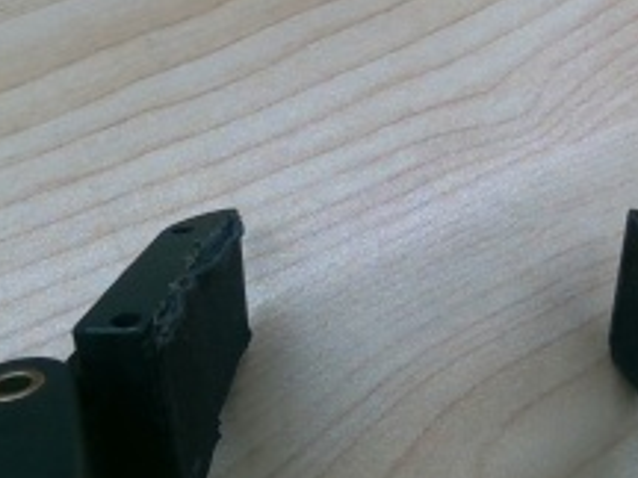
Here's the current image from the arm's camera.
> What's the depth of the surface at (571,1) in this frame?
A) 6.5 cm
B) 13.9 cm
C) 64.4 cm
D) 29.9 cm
B
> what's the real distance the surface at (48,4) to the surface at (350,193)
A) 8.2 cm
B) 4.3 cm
A
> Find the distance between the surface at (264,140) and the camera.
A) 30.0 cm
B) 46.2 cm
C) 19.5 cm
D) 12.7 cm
D
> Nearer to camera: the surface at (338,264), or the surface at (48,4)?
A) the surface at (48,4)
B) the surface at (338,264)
B
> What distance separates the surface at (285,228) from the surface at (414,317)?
2.8 cm
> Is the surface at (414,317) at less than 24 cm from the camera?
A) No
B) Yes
B
